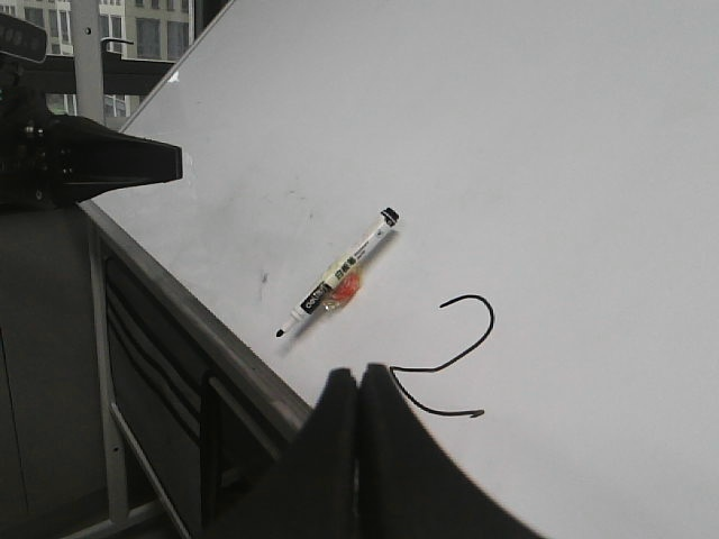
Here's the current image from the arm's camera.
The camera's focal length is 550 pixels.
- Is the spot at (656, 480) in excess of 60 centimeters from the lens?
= no
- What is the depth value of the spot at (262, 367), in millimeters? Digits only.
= 456
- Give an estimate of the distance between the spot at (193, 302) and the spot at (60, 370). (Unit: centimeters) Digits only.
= 69.6
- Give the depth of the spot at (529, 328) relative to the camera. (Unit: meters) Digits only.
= 0.344
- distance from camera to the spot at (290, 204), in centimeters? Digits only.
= 55.0
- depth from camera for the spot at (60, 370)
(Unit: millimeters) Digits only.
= 1080
